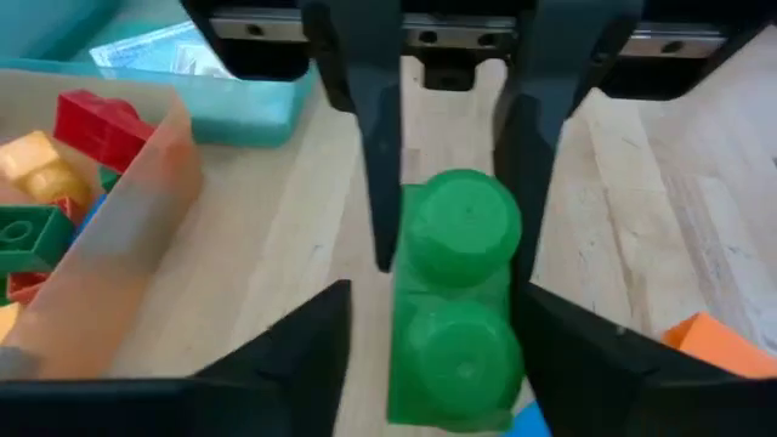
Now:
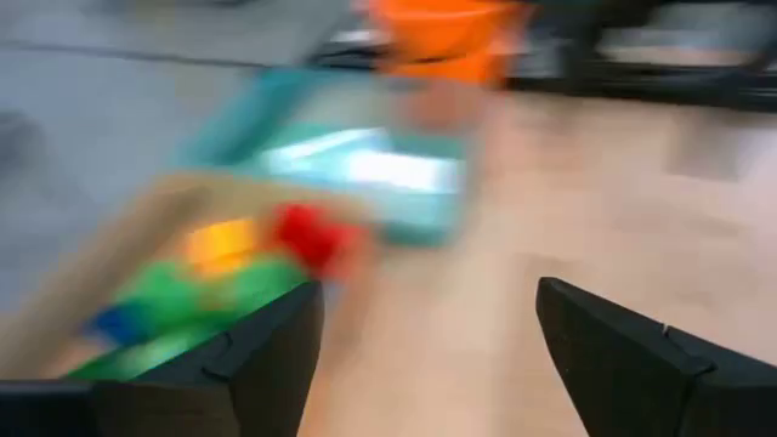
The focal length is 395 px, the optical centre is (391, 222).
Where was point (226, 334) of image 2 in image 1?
on the gripper
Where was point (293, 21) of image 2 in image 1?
out of view
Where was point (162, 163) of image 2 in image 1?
hidden
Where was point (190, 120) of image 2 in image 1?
hidden
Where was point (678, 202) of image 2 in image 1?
hidden
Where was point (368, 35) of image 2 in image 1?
out of view
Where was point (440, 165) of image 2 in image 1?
hidden
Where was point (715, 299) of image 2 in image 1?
hidden
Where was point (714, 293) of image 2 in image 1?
hidden
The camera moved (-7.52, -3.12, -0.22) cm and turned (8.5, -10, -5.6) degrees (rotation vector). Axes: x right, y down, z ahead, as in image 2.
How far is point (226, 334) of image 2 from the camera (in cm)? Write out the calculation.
Same point in image 1: it moves with the camera, so can't triangulate
Depth ≈ 7.3 cm
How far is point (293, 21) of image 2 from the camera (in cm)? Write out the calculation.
Same point in image 1: out of view, so can't triangulate
Depth ≈ 325.5 cm
